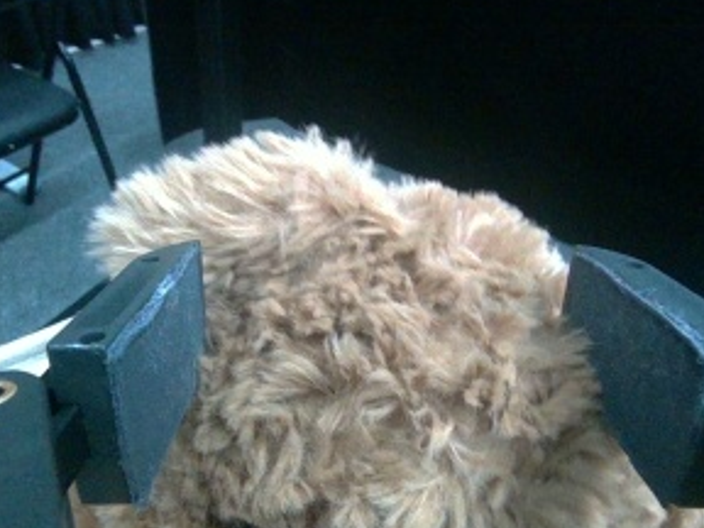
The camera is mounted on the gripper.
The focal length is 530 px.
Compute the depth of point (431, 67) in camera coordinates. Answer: 1.312 m
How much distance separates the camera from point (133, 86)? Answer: 1.923 m
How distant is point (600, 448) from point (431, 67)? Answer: 1.334 m
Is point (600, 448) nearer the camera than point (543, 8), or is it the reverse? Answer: Point (600, 448)
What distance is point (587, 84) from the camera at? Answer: 1.130 m
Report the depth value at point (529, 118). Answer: 1.252 m
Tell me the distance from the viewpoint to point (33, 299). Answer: 1.170 m
